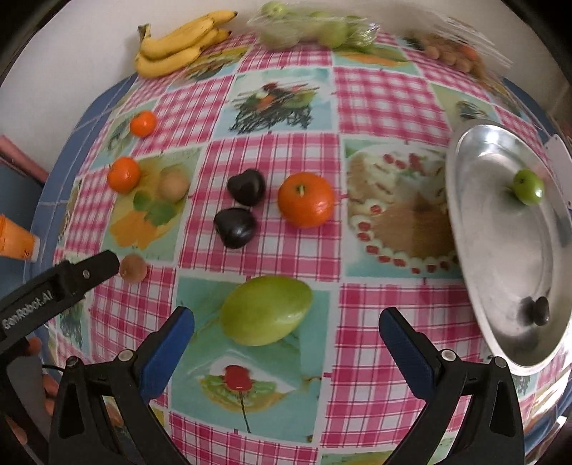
Comparing the small dark fruit near (x=235, y=225) and the green fruit near (x=265, y=309), the physically smaller object is the small dark fruit.
From the green fruit near (x=265, y=309), the spot where the small dark fruit near (x=235, y=225) is lies, in the camera's frame, 2.1 cm to the left, 4.5 cm up and 2.5 cm forward.
